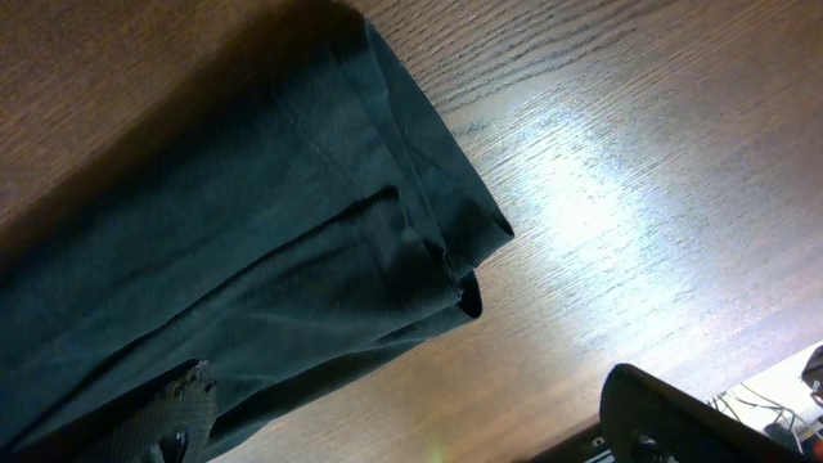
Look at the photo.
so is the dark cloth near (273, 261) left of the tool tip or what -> yes
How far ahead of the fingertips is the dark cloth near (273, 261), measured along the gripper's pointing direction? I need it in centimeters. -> about 10.2 cm
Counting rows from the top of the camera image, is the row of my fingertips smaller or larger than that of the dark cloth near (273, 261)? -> larger
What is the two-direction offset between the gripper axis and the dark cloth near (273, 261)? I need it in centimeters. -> left 6.5 cm, then down 2.5 cm
